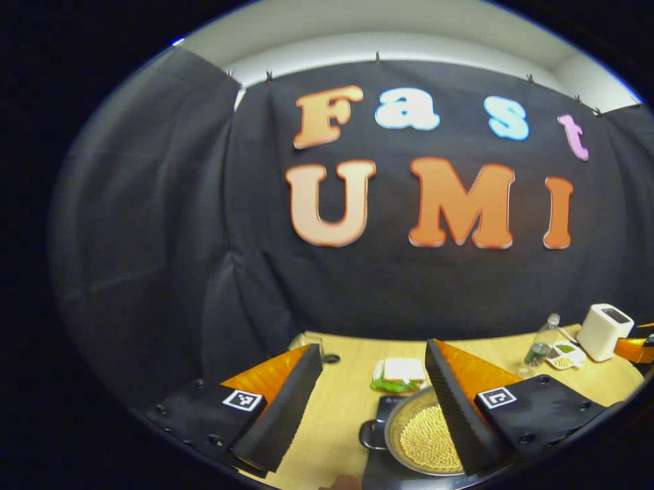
I'd like the distance from the camera to the dark induction cooktop at pixel 384,408. Answer in a sentence.
That's 0.358 m.

I'd like the distance from the camera to the spot at pixel 449,100. Answer in a sentence.
That's 0.466 m.

I'd like the distance from the camera to the spot at pixel 525,313. Answer in a sentence.
That's 0.478 m.

I'd like the distance from the camera to the spot at pixel 376,305. Answer in a sentence.
That's 0.641 m.

I'd like the distance from the camera to the spot at pixel 496,331. Answer in a sentence.
That's 0.523 m.

I'd like the distance from the camera to the spot at pixel 358,371. Answer in a sentence.
That's 0.515 m.

What's the length of the vector from the dark induction cooktop at pixel 384,408 to the spot at pixel 276,317? Tell me briefly.
0.549 m or so.

